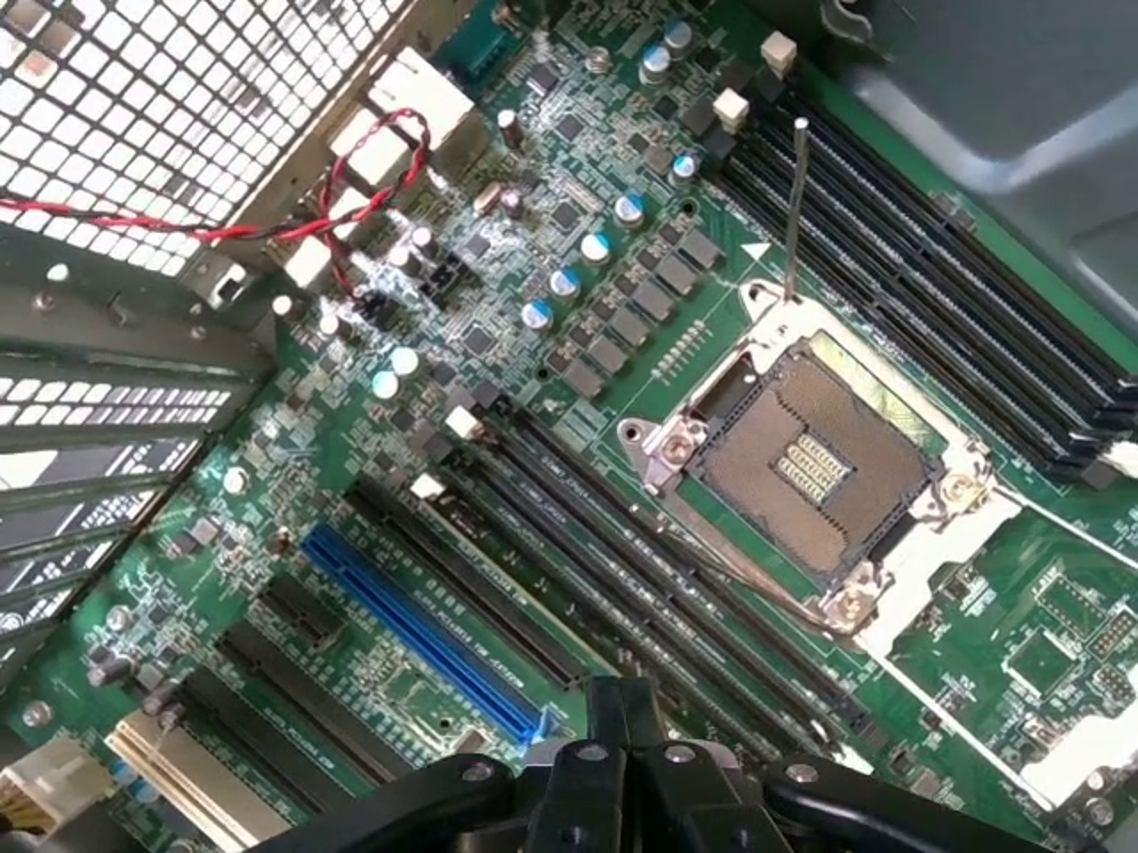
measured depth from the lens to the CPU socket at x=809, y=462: 21.2 centimetres
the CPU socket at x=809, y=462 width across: 6.0 centimetres
